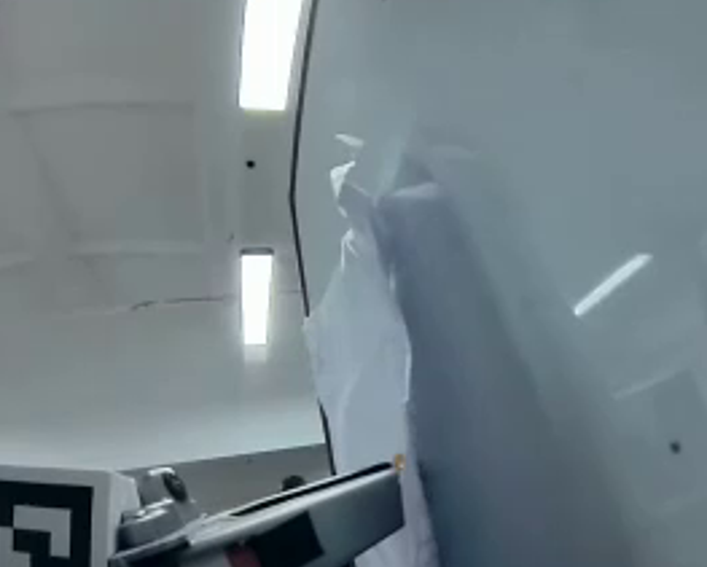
For the surface at <159, 562> versus the surface at <560, 407>, the deeper object is the surface at <159, 562>.
The distance between the lens and the surface at <482, 417> is 12.3 cm.
The actual distance between the surface at <194, 458> and the surface at <108, 181> is close to 271.6 cm.
The distance of the surface at <310, 536> from the surface at <159, 562> is about 6.9 cm.
Measured from the camera, the surface at <194, 458> is 390.3 cm away.
The surface at <310, 536> is at a depth of 16.0 cm.
In the real scene, the surface at <538, 270> and the surface at <482, 417> are separated by 5.5 cm, point to point.
The surface at <108, 181> appears at a camera distance of 301.8 cm.
